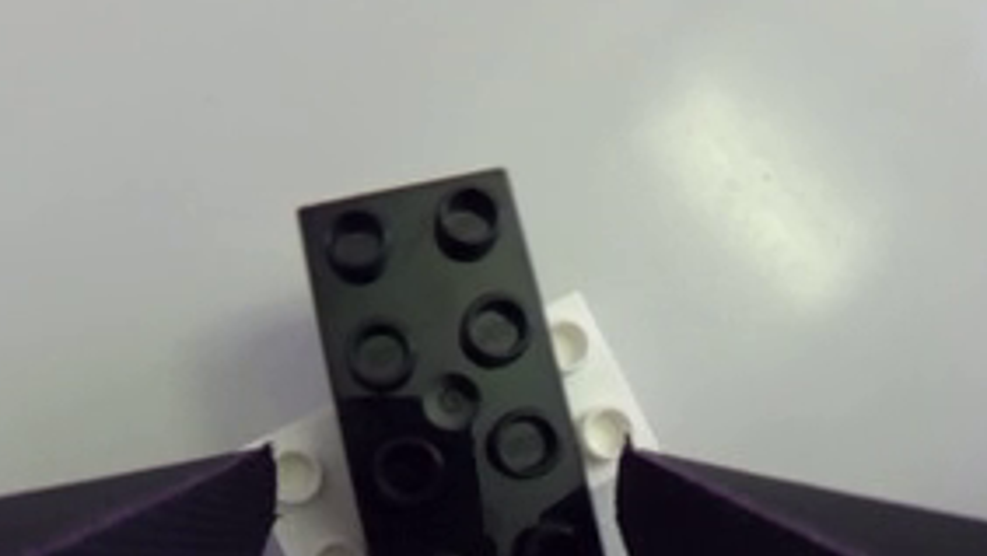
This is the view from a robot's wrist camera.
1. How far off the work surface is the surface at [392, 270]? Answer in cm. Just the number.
2.7
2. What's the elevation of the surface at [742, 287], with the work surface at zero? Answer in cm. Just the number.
0.0
